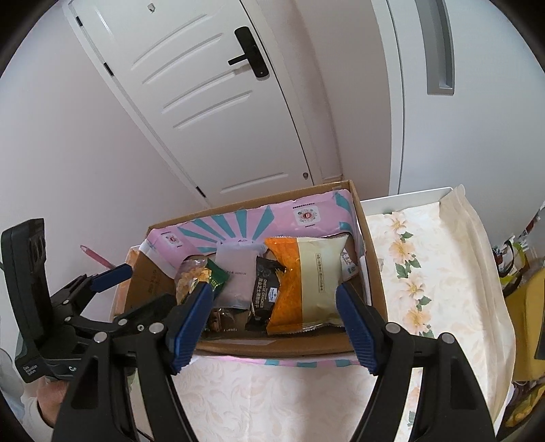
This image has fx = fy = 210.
[INFO] the black cheese cracker packet at pixel [264, 292] distance to camera: 25.0 cm
[INFO] the floral tablecloth at pixel [443, 279] distance to camera: 20.0 cm
[INFO] the spot at pixel [314, 302] distance to camera: 20.1 cm
[INFO] the box at pixel [373, 269] distance to camera: 15.6 cm
[INFO] the spot at pixel [353, 395] distance to camera: 17.0 cm
[INFO] the spot at pixel [394, 293] distance to camera: 22.1 cm
[INFO] closer to viewer the spot at pixel [145, 230] vs the spot at pixel [204, 187]: the spot at pixel [145, 230]
[INFO] the spot at pixel [322, 270] distance to camera: 21.1 cm
